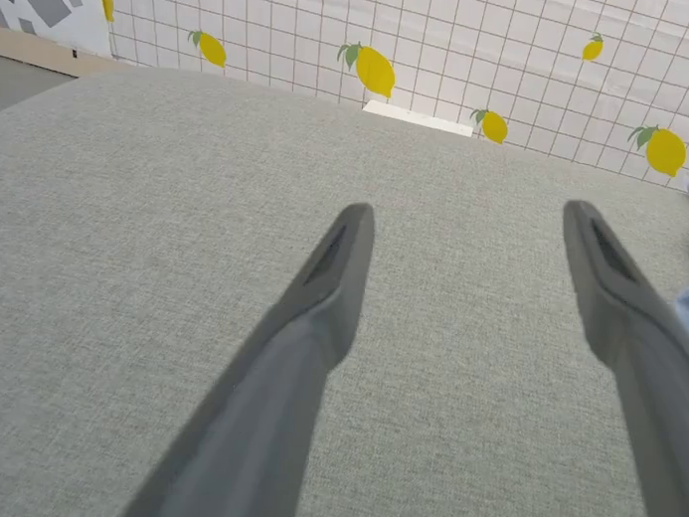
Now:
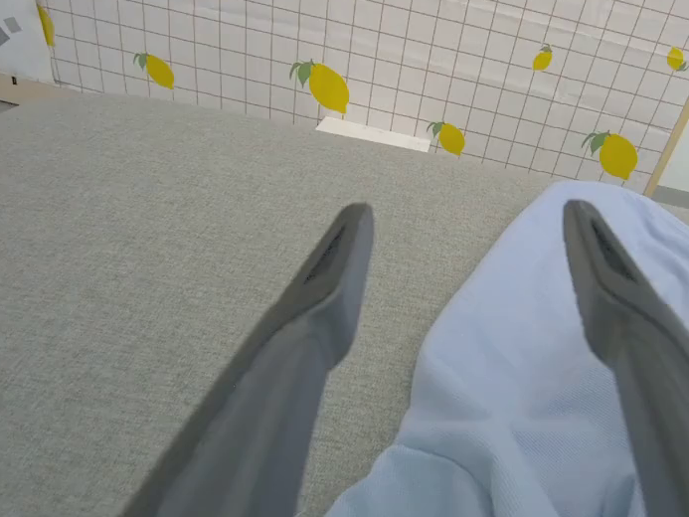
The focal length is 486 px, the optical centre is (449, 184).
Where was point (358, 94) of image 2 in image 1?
[403, 79]
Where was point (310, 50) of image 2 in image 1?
[358, 32]
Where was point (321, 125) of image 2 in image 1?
[368, 108]
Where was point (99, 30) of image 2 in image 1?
[156, 7]
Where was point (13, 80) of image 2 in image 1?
[73, 53]
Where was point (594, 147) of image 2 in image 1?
[640, 141]
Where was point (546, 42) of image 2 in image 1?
[597, 31]
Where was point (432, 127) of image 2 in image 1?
[476, 115]
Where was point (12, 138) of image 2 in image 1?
[79, 108]
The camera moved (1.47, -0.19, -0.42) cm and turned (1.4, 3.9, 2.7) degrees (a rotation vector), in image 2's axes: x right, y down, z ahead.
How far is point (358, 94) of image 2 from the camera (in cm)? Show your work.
In image 1: (403, 79)
Lens distortion: small
With the camera's turn undone = (403, 79) rotated by (-1.4, -3.9, -2.7) degrees = (365, 94)
Parallax in x = 365 - 358 = 7 px, too small to triangulate
Estimated depth ~ 95.1 cm
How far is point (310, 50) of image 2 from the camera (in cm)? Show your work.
In image 1: (358, 32)
Lens distortion: small
With the camera's turn undone = (358, 32) rotated by (-1.4, -3.9, -2.7) degrees = (317, 48)
Parallax in x = 317 - 310 = 7 px, too small to triangulate
Estimated depth ~ 91.5 cm
